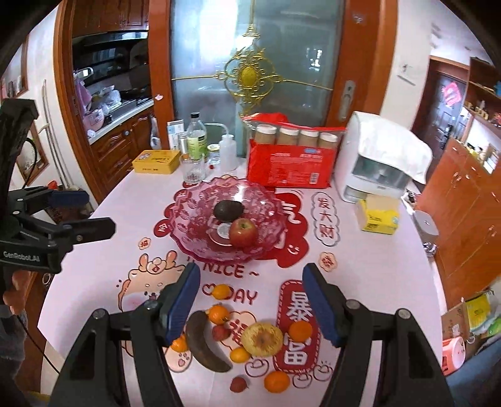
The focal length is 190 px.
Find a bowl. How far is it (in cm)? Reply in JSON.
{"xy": [188, 225], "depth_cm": 44.9}
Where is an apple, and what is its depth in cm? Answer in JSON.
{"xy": [243, 232], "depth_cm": 41.0}
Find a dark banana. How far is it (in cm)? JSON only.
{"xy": [204, 343], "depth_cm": 26.8}
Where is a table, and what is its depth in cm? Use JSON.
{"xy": [376, 266], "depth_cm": 42.4}
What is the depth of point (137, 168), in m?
0.64
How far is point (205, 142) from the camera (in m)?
0.65
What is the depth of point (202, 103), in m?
0.63
